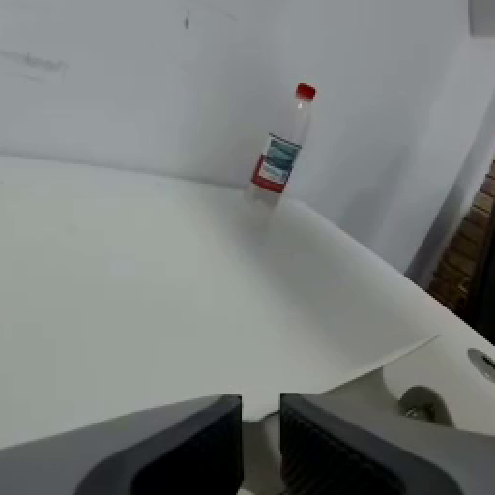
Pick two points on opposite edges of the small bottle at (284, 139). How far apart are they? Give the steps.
Physical size ~ 22.0 cm
Edges: (261, 200), (305, 86)
Apparent size = sqrt((305 - 261)**2 + (200 - 86)**2) = 122 px
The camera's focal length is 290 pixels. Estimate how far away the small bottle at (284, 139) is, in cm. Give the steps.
Depth = focal length * physical size / apparent size = 290 * 22.0 / 122 = 52.3 cm
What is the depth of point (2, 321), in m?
0.15
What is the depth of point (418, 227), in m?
0.94
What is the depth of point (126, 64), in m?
0.39
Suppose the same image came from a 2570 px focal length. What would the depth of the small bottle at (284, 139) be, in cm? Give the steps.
Depth = focal length * physical size / apparent size = 2570 * 22.0 / 122 = 463.4 cm
